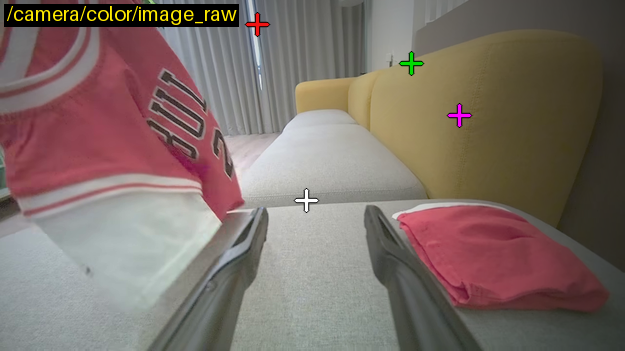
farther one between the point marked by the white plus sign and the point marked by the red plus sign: The point marked by the red plus sign
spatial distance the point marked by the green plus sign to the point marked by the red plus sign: 310.3cm
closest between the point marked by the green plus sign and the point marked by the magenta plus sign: The point marked by the magenta plus sign
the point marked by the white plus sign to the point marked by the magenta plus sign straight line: 40.2cm
